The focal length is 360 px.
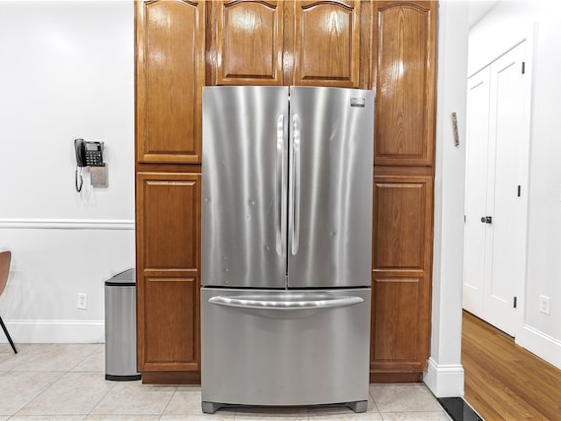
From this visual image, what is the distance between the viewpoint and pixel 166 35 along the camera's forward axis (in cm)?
214

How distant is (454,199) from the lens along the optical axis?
2080 millimetres

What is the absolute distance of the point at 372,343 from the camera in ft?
7.15

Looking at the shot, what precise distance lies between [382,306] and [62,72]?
2916 mm

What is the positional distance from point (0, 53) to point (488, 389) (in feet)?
13.8

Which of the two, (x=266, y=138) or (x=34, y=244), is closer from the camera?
(x=266, y=138)

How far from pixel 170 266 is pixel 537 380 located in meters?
2.43

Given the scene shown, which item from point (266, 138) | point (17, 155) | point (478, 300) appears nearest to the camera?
point (266, 138)

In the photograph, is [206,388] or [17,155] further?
[17,155]

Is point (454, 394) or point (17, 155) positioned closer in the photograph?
point (454, 394)

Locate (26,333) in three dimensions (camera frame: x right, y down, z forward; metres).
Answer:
(-2.01, 0.97, 2.91)

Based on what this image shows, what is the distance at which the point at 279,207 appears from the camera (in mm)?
1885

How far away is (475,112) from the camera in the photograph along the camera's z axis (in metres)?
3.64

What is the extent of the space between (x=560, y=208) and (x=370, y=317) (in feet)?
5.35

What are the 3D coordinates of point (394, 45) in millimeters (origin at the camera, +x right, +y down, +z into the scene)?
(690, -992, 2170)

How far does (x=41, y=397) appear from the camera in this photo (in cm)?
212

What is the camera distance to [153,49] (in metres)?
2.14

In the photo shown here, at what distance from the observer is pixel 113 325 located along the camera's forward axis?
2.32 m

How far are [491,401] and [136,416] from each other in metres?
1.98

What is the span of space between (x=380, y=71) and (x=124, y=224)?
2.19m

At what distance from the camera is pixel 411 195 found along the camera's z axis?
2183 mm

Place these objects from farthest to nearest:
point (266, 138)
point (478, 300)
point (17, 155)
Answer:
point (478, 300) > point (17, 155) > point (266, 138)

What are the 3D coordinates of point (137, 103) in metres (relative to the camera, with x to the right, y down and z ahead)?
(-0.83, -0.63, 2.14)
